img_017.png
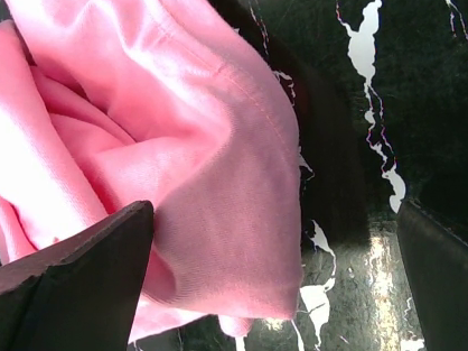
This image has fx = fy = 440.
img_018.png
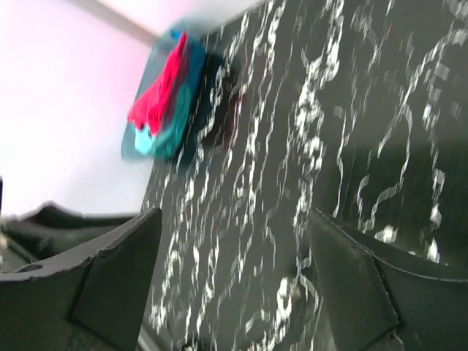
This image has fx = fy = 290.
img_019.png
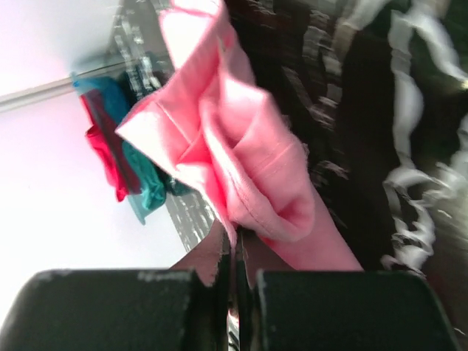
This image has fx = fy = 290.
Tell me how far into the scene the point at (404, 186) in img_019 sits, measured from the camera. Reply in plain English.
It's about 0.129 meters away.
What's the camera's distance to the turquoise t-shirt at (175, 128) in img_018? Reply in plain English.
0.663 meters, roughly.
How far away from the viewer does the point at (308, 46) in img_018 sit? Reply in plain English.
It's about 0.446 meters away.
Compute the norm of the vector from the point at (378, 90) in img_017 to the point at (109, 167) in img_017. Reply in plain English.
approx 0.105 meters
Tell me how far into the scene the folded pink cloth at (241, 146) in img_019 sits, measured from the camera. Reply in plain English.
I'd estimate 0.113 meters.
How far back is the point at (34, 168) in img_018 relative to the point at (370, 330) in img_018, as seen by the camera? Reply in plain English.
I'd say 0.595 meters.
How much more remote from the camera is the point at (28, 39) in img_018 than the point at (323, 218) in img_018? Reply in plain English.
Roughly 0.520 meters farther from the camera.
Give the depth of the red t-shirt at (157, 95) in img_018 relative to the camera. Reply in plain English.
The red t-shirt at (157, 95) in img_018 sits about 0.624 meters away.
